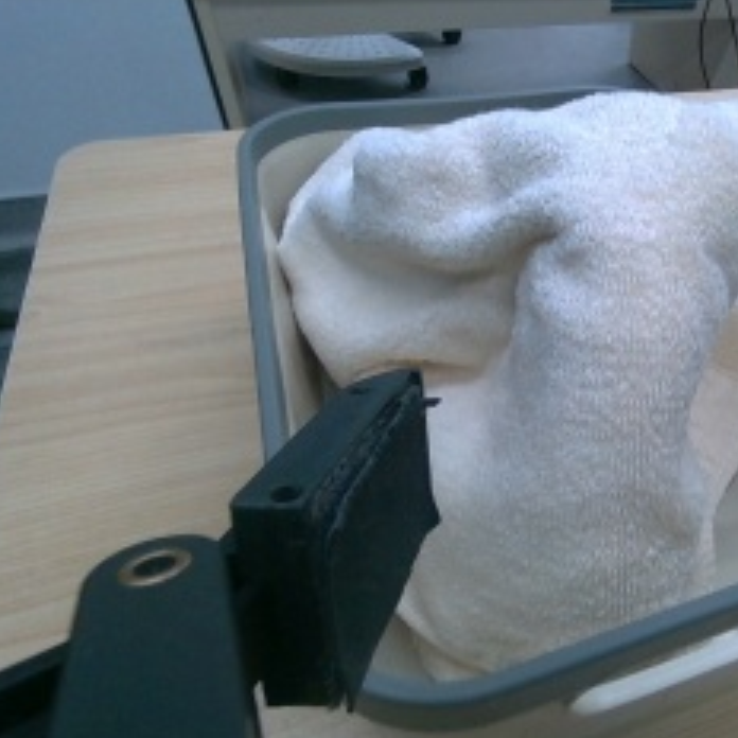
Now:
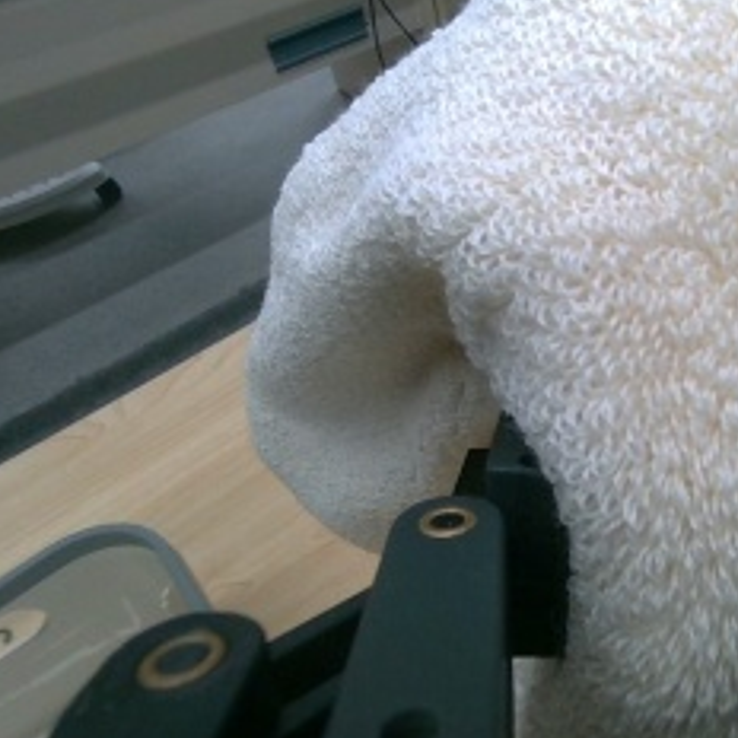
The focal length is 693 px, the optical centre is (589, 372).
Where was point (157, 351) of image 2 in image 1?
hidden
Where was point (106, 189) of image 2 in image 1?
[417, 74]
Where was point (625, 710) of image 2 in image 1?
out of view
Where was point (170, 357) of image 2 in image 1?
hidden
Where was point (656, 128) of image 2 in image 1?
out of view
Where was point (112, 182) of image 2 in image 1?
[424, 72]
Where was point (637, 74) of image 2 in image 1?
out of view
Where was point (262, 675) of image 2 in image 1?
on the gripper
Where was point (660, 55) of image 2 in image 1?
out of view
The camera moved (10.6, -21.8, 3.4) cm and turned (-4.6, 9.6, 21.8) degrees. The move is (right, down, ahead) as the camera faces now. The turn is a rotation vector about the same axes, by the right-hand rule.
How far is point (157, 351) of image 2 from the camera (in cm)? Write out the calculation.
Match in image 1: hidden, so can't triangulate
Depth ≈ 130.5 cm
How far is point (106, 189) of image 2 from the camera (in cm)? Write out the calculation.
Match in image 1: (417, 74)
Lens distortion: small
With the camera's turn undone = (417, 74) rotated by (4.6, -9.6, -21.8) degrees = (157, 101)
Shift in y = 101 - 189 = -88 px
Pixels from centre = 101 - 372 = -271 px
Depth = (focal length · move down - pixels from centre · move ahead) / shift = (693 · (-21.8) - (-271) · 3.4) / (-88) = (-15107.4 - (-921.4)) / (-88) = -14186 / (-88) = 161.2 cm
